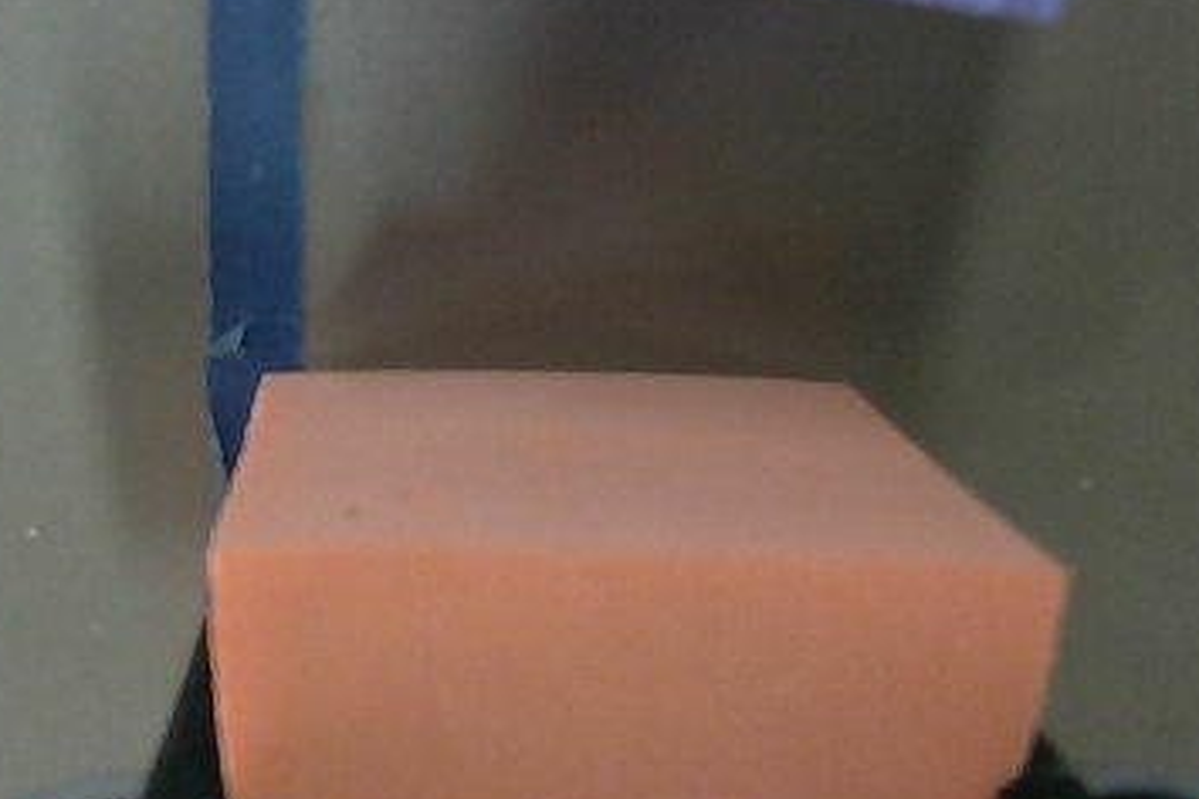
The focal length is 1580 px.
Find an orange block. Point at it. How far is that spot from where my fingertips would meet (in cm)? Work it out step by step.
Where the fingertips would meet: at (579, 685), depth ~ 15.9 cm
Orange block: at (635, 685), depth ~ 10.9 cm
Forward = object depth - fingertip depth = 10.9 - 15.9 = -5.0 cm
Right of the fingertips ~ 0.0 cm
Down from the fingertips ~ -1.2 cm
Total distance = sqrt(forward**2 + right**2 + down**2) = sqrt((-5.0)**2 + 0.0**2 + (-1.2)**2) = 5.1 cm
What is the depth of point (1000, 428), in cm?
17.2
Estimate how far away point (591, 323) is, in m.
0.169
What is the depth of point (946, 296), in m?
0.168
